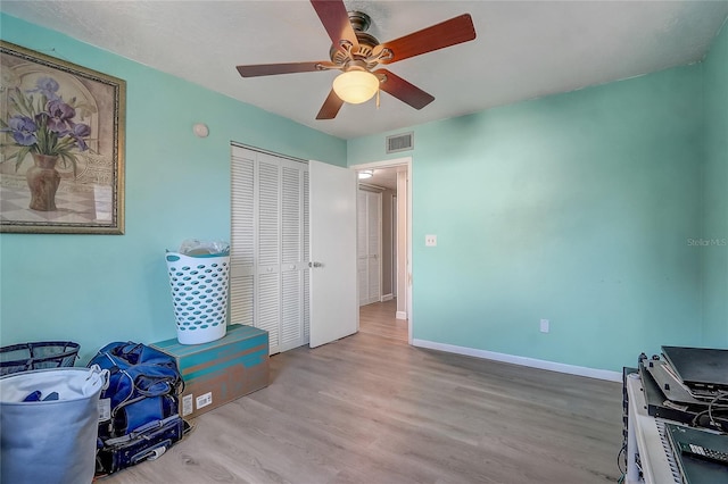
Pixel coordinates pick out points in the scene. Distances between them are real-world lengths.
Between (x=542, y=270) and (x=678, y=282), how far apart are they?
2.97 ft

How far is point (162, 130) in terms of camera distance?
2449 mm

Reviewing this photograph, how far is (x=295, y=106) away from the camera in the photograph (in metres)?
3.10

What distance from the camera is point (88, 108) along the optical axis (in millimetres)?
2092

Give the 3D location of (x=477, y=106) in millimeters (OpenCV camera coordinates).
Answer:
(1084, -1302, 3127)

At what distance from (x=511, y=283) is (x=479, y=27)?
2.17 meters

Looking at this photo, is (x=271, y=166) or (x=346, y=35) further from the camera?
(x=271, y=166)

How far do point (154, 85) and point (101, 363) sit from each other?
1929 mm

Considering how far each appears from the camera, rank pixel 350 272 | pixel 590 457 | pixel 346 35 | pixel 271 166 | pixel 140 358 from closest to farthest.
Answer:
1. pixel 346 35
2. pixel 590 457
3. pixel 140 358
4. pixel 271 166
5. pixel 350 272

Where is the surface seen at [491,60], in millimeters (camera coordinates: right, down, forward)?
(898, -1273, 2289)

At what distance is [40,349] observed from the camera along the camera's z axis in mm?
1859

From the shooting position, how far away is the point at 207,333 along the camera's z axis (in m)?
2.36

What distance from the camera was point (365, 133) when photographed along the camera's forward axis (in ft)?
12.9

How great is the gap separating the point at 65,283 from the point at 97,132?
0.98 m

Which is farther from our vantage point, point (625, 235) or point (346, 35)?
point (625, 235)

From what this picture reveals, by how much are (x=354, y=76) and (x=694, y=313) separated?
2931 millimetres

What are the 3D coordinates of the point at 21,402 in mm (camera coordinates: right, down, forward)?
(-1408, 661, 1340)

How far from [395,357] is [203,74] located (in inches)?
119

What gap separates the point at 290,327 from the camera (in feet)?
11.7

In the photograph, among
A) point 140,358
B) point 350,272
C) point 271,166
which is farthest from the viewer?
point 350,272

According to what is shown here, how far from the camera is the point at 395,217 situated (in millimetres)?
6898

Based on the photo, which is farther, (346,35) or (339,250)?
(339,250)

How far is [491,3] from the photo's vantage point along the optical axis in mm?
1733
